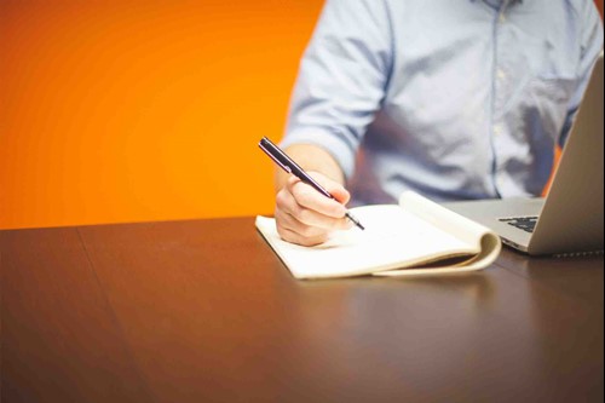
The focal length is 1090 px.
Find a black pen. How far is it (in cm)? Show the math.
Position in the image: (298, 172)
Edges: (260, 139), (364, 228)
Span in pixels = √((364 − 260)² + (228 − 139)²) = 137 px
Physical span ≈ 14.3 cm
Depth = focal length × physical span ÷ span in pixels = 1090 × 14.3 ÷ 137 = 113.8 cm
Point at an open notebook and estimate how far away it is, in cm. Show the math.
Position in the image: (392, 242)
Edges: (274, 249), (496, 237)
Span in pixels = √((496 − 274)² + (249 − 237)²) = 222 px
Physical span ≈ 21.5 cm
Depth = focal length × physical span ÷ span in pixels = 1090 × 21.5 ÷ 222 = 105.6 cm
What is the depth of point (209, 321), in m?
0.894
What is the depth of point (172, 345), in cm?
85.1
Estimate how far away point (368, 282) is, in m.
0.989
